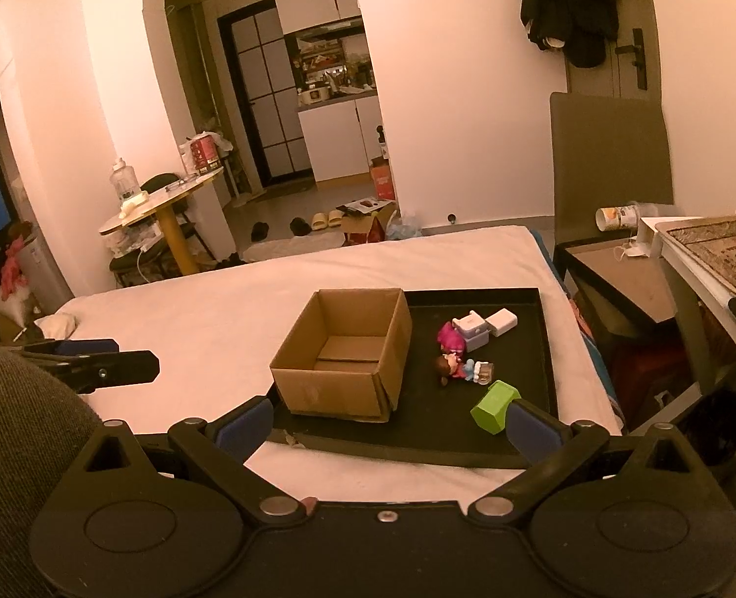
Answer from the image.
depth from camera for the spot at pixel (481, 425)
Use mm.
451 mm.
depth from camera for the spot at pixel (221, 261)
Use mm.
2138 mm.
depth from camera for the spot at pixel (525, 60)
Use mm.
1330 mm.
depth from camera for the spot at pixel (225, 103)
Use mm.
3062 mm.
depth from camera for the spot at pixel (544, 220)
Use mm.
1777 mm.
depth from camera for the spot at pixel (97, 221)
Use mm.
1649 mm.
